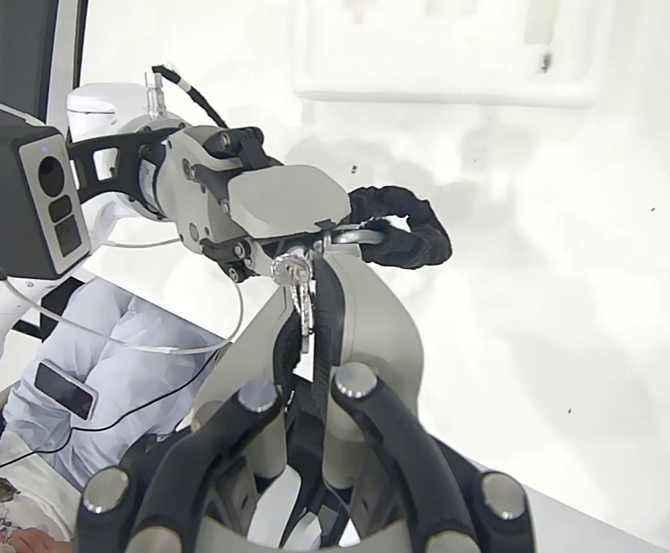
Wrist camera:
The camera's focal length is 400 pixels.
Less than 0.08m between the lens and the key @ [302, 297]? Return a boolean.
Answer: false
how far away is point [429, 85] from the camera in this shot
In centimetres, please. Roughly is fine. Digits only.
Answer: 40
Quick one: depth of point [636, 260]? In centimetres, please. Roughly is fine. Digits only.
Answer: 40
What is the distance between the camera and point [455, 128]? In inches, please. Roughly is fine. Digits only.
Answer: 17
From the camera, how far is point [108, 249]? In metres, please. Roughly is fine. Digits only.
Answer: 0.64
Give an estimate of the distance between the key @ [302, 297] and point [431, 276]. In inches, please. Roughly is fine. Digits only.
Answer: 15
